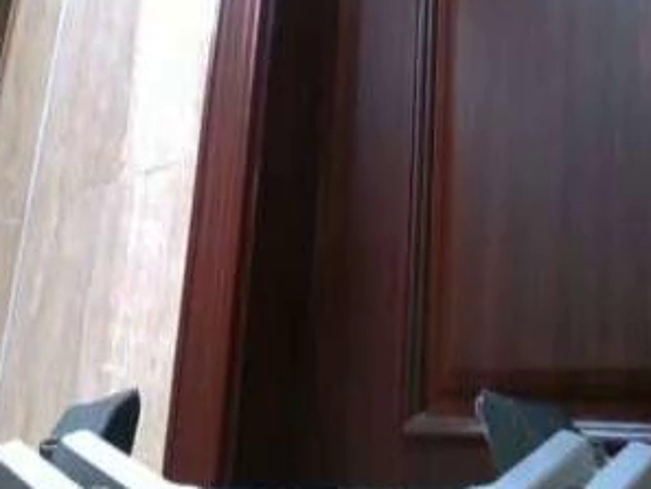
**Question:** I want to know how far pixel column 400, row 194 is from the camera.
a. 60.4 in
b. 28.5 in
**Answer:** b

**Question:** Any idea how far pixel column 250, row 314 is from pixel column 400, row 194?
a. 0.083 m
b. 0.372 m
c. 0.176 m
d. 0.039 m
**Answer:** c

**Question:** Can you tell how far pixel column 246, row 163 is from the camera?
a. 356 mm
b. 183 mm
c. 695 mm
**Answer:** c

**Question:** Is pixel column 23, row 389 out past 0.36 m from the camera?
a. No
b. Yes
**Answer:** b

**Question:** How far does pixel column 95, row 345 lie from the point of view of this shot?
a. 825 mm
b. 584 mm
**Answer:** a

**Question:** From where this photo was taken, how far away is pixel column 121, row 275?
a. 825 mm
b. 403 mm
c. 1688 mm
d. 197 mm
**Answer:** a

